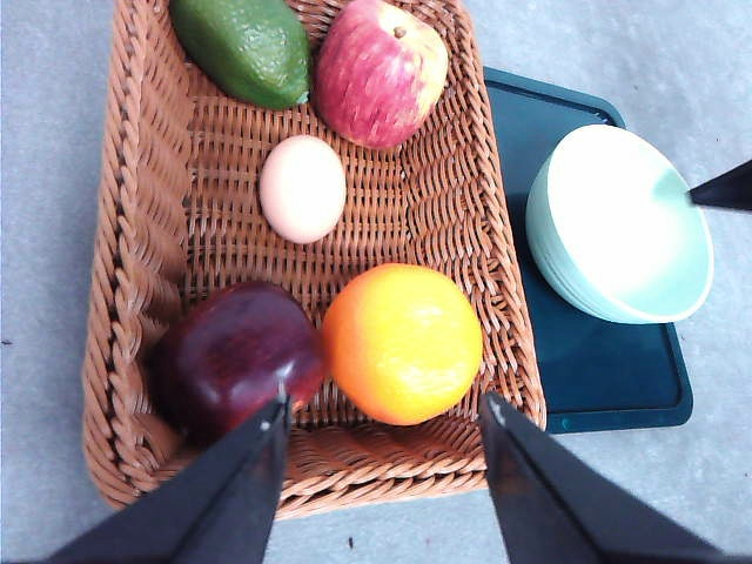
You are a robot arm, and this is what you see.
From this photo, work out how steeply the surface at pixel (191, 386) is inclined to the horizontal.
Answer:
50 degrees
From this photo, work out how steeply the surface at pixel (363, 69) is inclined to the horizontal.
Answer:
59 degrees
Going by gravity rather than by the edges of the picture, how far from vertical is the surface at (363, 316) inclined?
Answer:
47 degrees
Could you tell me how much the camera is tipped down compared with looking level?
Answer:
60 degrees
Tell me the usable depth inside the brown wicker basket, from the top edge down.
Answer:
5.6 cm
